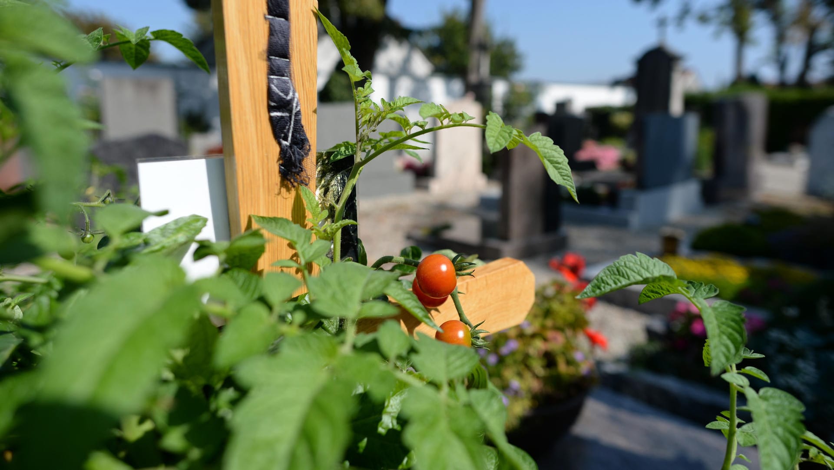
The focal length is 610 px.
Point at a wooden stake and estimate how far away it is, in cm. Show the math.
Position in the image: (479, 299)
Edges: (361, 331), (534, 282)
Size in pixels = √((534 - 361)² + (331 - 282)²) = 180 px
Physical size ≈ 18.8 cm
Distance from the camera = focal length · physical size / size in pixels = 610 · 18.8 / 180 = 63.7 cm
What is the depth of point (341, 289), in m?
0.38
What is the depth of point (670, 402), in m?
2.00
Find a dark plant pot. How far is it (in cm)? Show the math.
Position in the image: (546, 425)
Edges: (516, 446), (589, 392)
Size in pixels = √((589 - 516)² + (446 - 392)²) = 91 px
Physical size ≈ 23.4 cm
Distance from the camera = focal length · physical size / size in pixels = 610 · 23.4 / 91 = 156.9 cm
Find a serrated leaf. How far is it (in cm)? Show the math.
Position in the image: (628, 274)
Edges: (577, 296), (667, 264)
Size in pixels = √((667 - 577)² + (296 - 264)²) = 96 px
Physical size ≈ 7.3 cm
Distance from the camera = focal length · physical size / size in pixels = 610 · 7.3 / 96 = 46.4 cm
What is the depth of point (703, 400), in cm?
192.4
